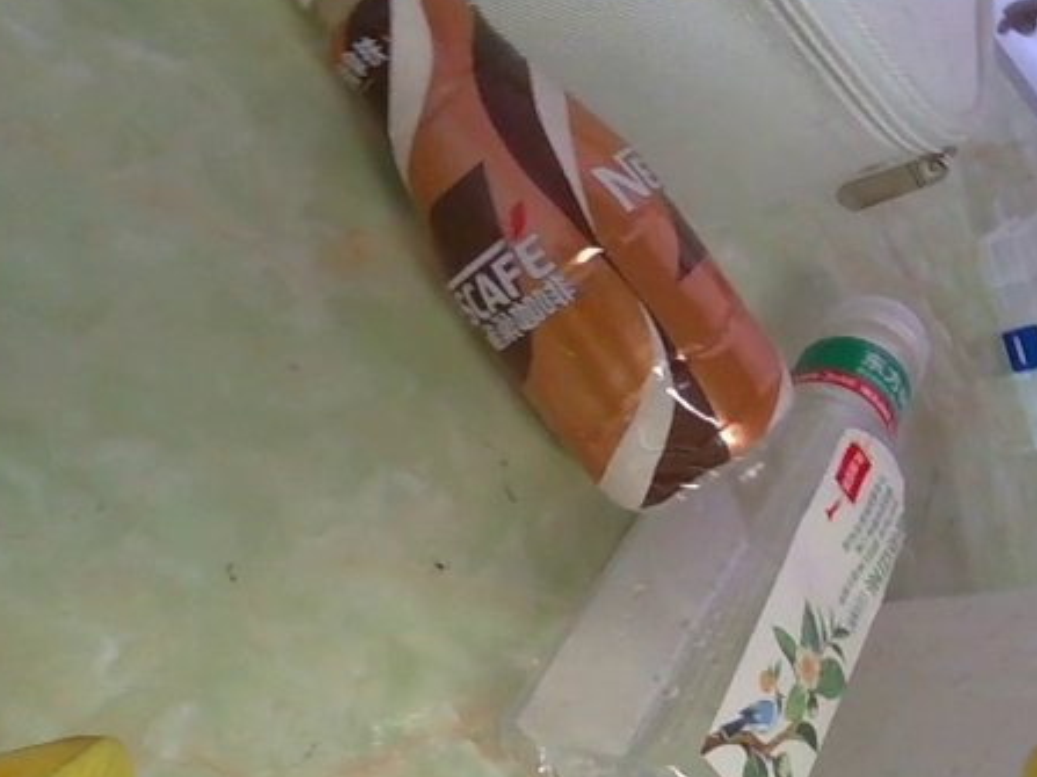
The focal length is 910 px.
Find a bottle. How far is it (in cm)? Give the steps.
Location: (571, 260)
Edge pixels: (431, 237), (593, 116)
Size in the image = sqrt((593 - 431)^2 + (237 - 116)^2) = 202 px
Actual size: about 4.7 cm
Depth = focal length * actual size / size in the image = 910 * 4.7 / 202 = 21.2 cm
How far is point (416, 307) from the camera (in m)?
0.233
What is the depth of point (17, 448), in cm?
16.7
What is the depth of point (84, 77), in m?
0.184
